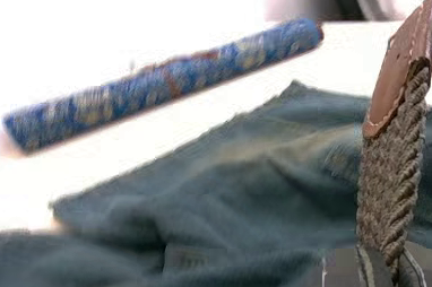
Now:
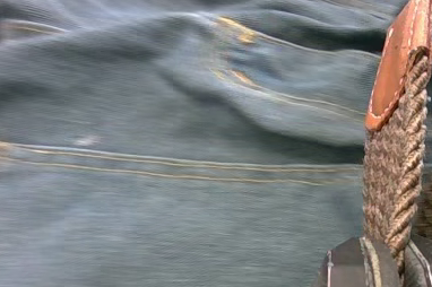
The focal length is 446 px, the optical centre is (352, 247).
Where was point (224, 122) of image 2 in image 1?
out of view
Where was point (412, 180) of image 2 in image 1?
moved
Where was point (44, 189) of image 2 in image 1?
out of view
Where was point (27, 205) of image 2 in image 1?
out of view
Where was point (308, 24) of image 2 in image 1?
hidden
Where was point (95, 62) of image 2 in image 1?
out of view
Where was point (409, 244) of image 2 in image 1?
on the gripper
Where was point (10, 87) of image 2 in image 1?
out of view
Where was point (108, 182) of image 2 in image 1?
out of view
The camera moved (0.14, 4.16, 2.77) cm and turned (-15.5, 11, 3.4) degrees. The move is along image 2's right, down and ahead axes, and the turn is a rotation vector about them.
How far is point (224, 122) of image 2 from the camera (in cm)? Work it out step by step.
Match in image 1: out of view, so can't triangulate
Depth by eye ≈ 16.8 cm
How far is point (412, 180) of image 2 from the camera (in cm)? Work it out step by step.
Match in image 1: it moved, so can't triangulate
Depth by eye ≈ 8.2 cm
